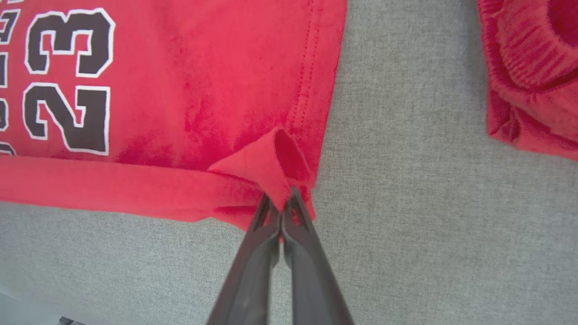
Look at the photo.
| dist the surface at (530, 36) to the surface at (489, 182) | 0.07 m. |
| true distance the surface at (480, 211) to the surface at (282, 110) | 0.11 m. |
| Euclidean the surface at (23, 69)–the surface at (449, 158) | 0.28 m. |
| camera depth of the surface at (540, 158) | 0.11 m. |
| measured depth of the surface at (530, 36) | 0.08 m. |
